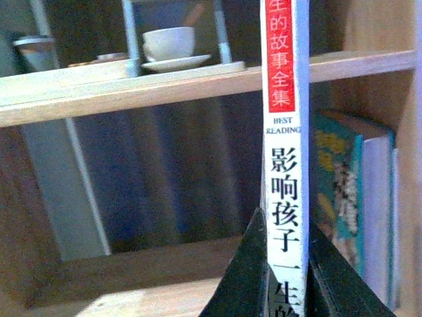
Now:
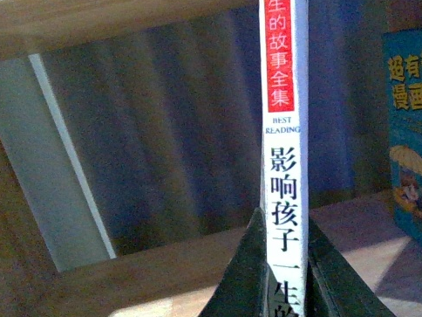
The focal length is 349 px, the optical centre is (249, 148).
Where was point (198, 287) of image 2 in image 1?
[167, 283]
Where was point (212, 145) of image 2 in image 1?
[194, 171]
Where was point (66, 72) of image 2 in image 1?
hidden
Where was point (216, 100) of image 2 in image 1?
[200, 137]
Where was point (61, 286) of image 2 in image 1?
[65, 272]
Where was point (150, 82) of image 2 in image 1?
[148, 119]
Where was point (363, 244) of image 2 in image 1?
hidden
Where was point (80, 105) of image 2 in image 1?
[93, 132]
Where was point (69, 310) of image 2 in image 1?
[69, 290]
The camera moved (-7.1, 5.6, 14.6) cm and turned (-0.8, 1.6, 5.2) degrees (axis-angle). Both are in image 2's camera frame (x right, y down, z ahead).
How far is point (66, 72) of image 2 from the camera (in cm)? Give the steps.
Match in image 1: hidden, so can't triangulate
Estimated depth ≈ 54.0 cm
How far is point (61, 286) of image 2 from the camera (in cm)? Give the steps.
Match in image 1: (65, 272)
Lens distortion: small
Corrected for the turn = (65, 272) rotated by (0.8, -1.6, -5.2) degrees = (65, 285)
Disparity in x = 65 − 61 = 4 px, too small to triangulate
Estimated depth ≈ 53.3 cm
